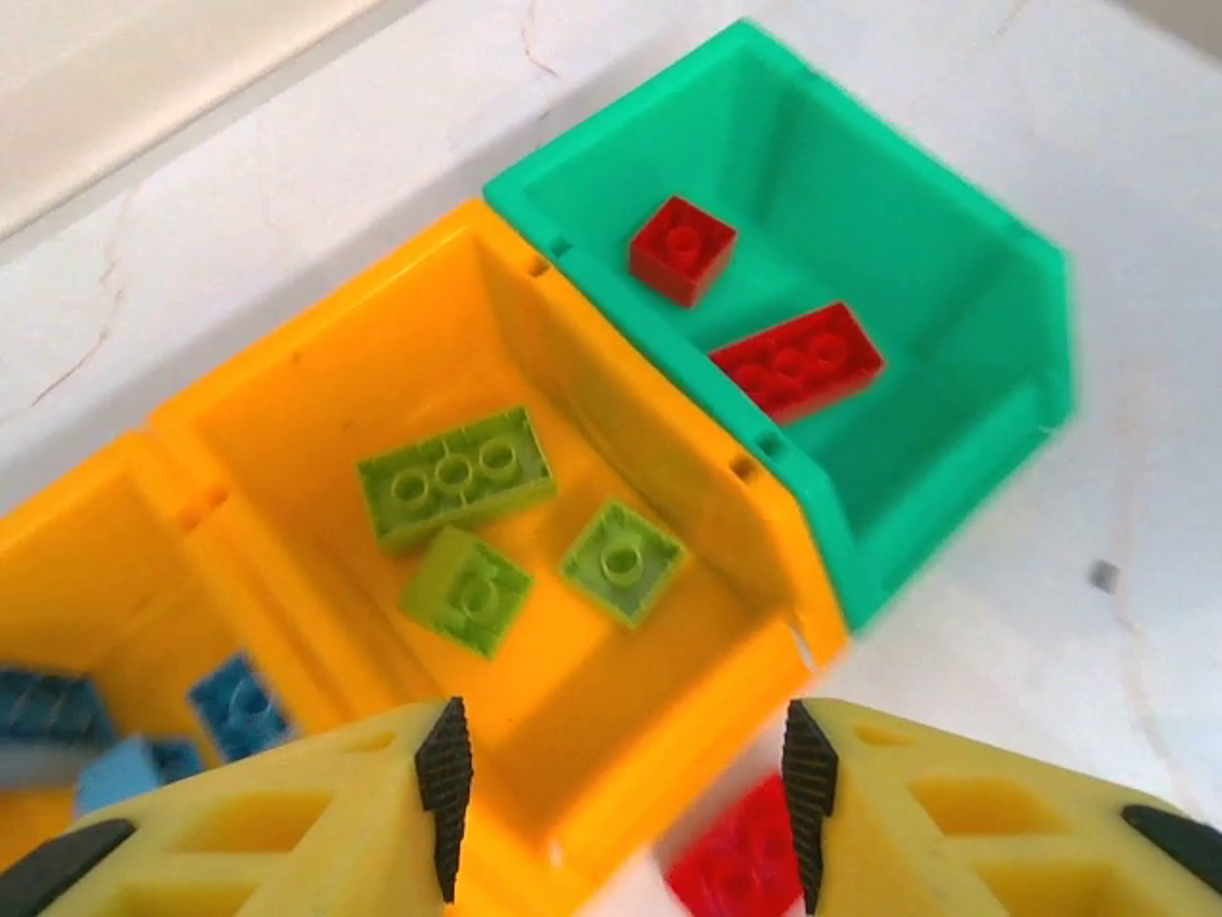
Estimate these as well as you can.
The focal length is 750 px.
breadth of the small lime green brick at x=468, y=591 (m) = 0.04
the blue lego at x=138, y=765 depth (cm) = 22
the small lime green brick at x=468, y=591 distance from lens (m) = 0.25
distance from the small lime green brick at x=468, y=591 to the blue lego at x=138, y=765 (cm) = 11
